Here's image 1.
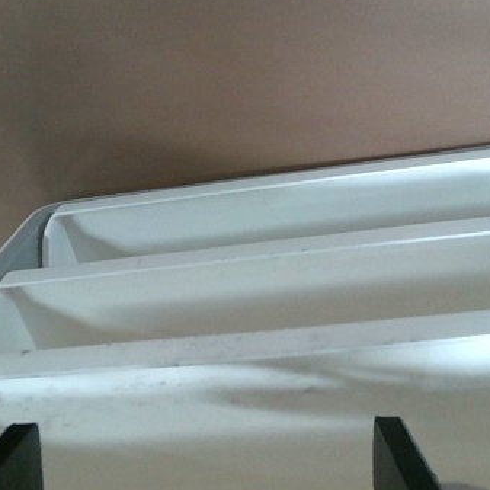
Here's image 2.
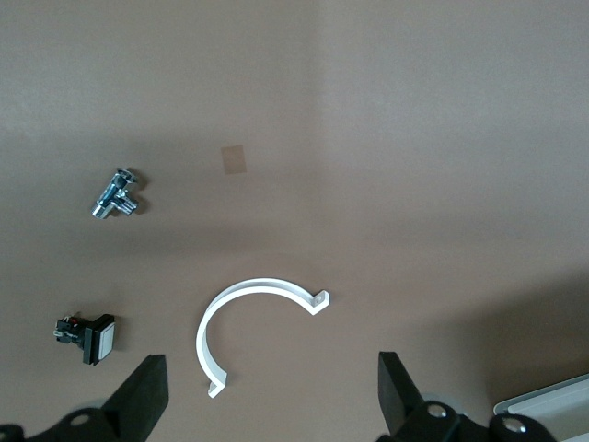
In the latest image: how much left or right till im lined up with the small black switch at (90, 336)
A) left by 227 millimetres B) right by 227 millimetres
A
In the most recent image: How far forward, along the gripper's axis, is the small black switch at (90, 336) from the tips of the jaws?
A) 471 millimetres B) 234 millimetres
B
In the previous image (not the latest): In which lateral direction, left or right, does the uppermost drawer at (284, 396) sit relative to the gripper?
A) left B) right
B
